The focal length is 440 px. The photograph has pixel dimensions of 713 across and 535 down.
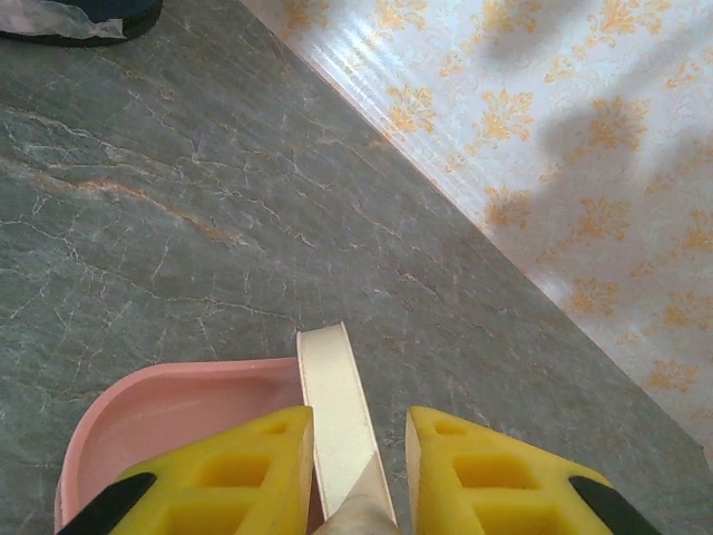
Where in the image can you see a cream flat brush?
(335, 402)

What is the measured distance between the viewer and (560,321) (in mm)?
480

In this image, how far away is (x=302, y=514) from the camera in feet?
0.256

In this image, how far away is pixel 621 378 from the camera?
50.1 centimetres

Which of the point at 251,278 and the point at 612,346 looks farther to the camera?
the point at 612,346

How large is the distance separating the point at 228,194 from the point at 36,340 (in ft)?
0.443

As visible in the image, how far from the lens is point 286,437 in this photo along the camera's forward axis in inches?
3.01

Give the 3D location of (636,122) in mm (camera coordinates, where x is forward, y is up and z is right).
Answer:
(373, 123, 239)

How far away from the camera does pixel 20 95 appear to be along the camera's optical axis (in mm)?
219

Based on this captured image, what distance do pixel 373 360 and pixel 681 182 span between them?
0.331 metres

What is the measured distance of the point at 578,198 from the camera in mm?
426

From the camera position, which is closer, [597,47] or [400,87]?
[597,47]

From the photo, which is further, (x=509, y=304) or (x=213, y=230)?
(x=509, y=304)

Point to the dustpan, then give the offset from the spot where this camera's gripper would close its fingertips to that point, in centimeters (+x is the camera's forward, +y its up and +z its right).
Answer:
(168, 414), offset (8.9, -2.8, -8.1)

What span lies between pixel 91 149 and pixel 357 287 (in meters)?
0.175

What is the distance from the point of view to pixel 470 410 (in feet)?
1.002

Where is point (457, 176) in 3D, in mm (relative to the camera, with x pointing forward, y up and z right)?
(455, 91, 101)

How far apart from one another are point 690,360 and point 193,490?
1.911ft

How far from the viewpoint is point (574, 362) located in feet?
1.468
